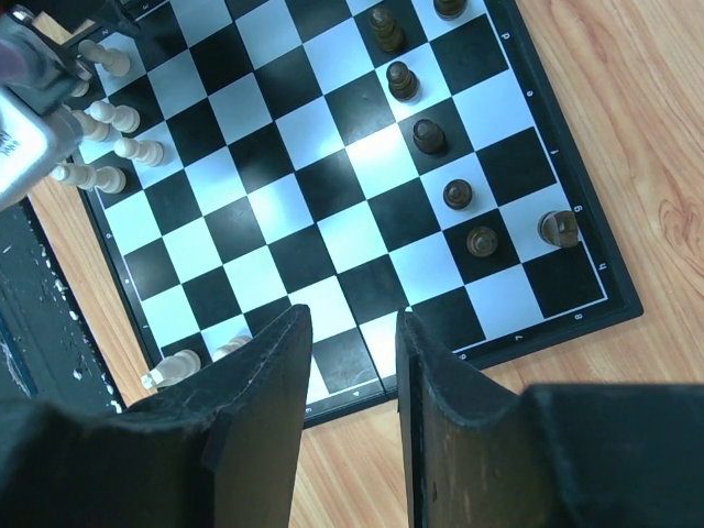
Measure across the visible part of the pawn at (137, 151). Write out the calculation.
True size ≈ 2.7 cm
Opposite edges: (115, 149), (163, 155)
Apparent size = √((163 − 115)² + (155 − 149)²) = 48 px
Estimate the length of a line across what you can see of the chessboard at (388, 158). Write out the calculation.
True size ≈ 28.1 cm
Opposite edges: (105, 251), (556, 103)
Apparent size = √((556 − 105)² + (251 − 103)²) = 475 px
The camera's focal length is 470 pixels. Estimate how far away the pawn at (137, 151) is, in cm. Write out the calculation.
Distance from the camera = focal length × true size / apparent size = 470 × 2.7 / 48 = 26.4 cm
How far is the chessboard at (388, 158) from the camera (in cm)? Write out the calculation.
Distance from the camera = focal length × true size / apparent size = 470 × 28.1 / 475 = 27.8 cm
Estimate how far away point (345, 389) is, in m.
0.27
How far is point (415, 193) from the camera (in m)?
0.26
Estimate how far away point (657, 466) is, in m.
0.03
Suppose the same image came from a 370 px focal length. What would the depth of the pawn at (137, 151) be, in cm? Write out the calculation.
Distance from the camera = focal length × true size / apparent size = 370 × 2.7 / 48 = 20.8 cm
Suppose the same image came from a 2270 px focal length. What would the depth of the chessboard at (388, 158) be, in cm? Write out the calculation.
Distance from the camera = focal length × true size / apparent size = 2270 × 28.1 / 475 = 134.3 cm
